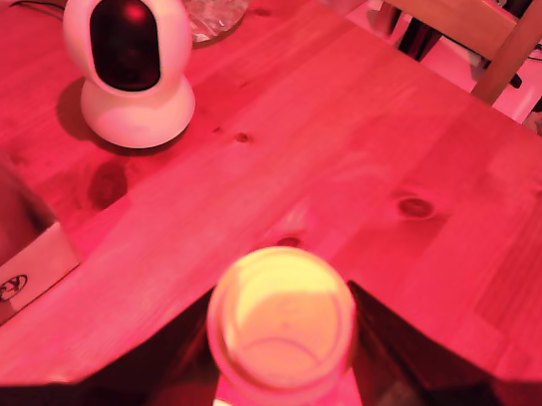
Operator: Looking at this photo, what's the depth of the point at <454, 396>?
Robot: 66 millimetres.
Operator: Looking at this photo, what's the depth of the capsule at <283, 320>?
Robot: 96 millimetres.
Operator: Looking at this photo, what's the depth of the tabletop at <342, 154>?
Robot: 363 millimetres.
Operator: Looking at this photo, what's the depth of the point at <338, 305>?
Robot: 98 millimetres.
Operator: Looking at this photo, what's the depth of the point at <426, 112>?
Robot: 404 millimetres.
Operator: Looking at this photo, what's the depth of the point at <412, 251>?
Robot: 322 millimetres.
